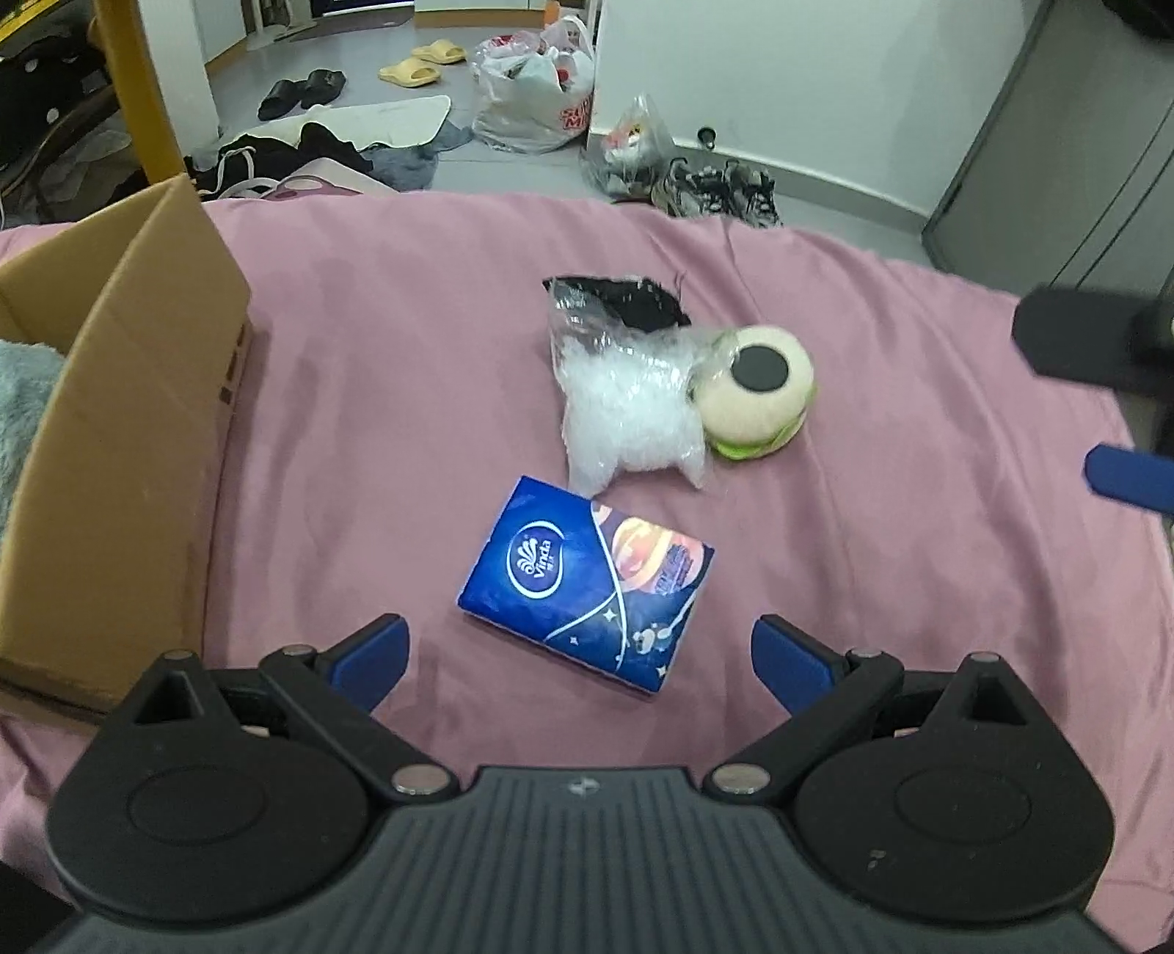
Q1. Of two statements, 'the box seen at [133, 412] is left of the centre' and 'the box seen at [133, 412] is right of the centre', which is true, the first or the second?
A1. the first

Q2. Sorting the image centre and the box seen at [133, 412] by x descending, which comes first, the object or the centre?
A2. the centre

